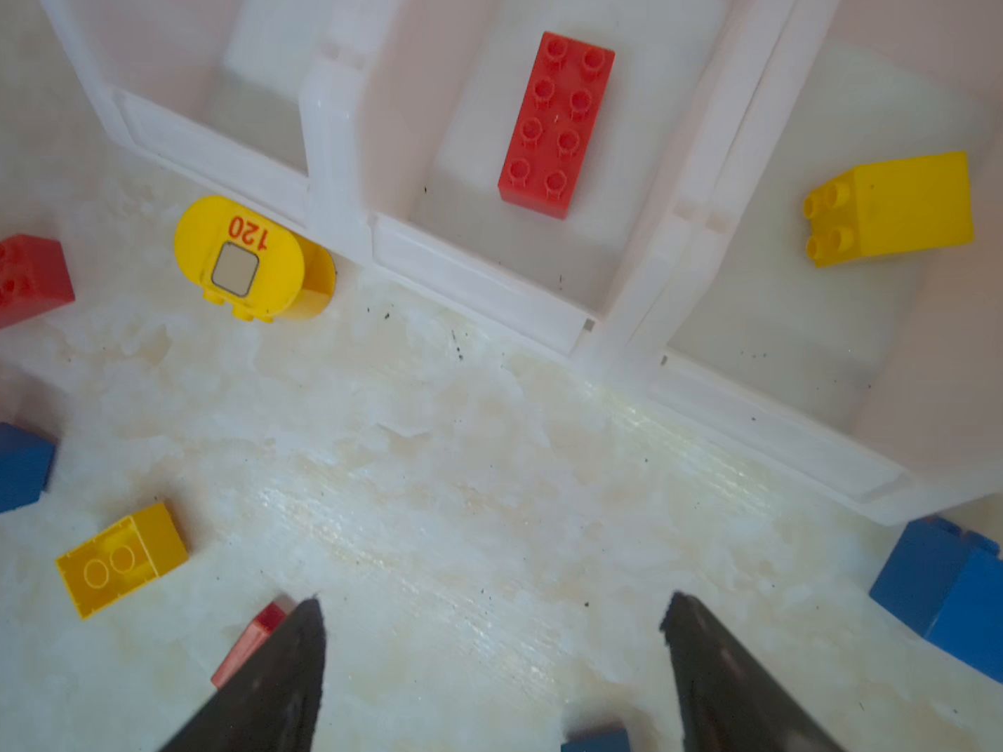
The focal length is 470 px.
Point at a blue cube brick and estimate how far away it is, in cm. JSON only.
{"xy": [973, 600], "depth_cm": 17.6}
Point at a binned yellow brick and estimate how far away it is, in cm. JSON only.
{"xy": [893, 206], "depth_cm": 17.3}
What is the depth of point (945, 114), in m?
0.197
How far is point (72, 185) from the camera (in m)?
0.250
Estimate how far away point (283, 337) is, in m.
0.238
